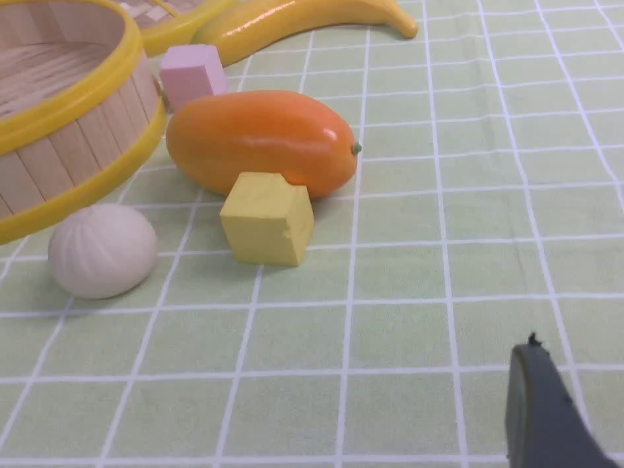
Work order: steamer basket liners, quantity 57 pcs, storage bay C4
> I want to know how far pixel [14, 381] is from the camera. Tell me briefly.
About 31 centimeters.
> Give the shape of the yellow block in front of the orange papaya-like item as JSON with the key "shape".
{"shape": "cube"}
> What is the distance between the camera and pixel [380, 137]? Answer in a sentence.
It's 41 centimeters away.
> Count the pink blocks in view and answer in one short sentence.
There is one pink block.
> How much distance separates the camera from pixel [508, 109]? Answer in a sentence.
The depth is 41 centimeters.
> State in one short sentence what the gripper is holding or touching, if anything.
The gripper isn't holding or touching any object.
> Is it more than 14 centimeters from the camera to the off-white pleated bun seen at [102, 251]?
yes
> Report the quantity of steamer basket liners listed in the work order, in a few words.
57 pcs
